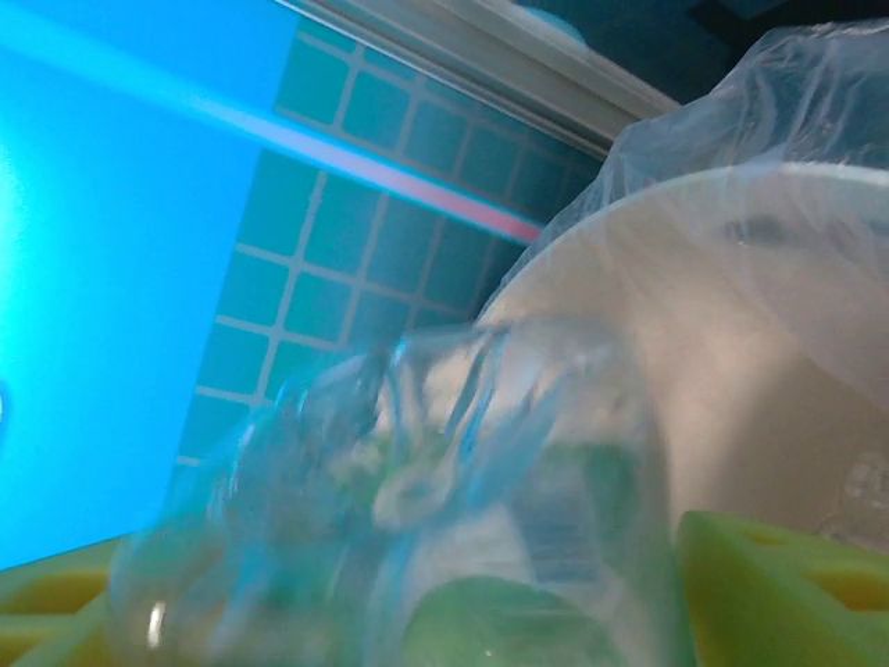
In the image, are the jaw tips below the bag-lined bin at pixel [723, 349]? Yes.
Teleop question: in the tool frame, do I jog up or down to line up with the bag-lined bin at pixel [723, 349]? Down.
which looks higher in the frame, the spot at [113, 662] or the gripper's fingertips The gripper's fingertips.
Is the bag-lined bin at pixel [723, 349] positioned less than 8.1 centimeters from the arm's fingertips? No.
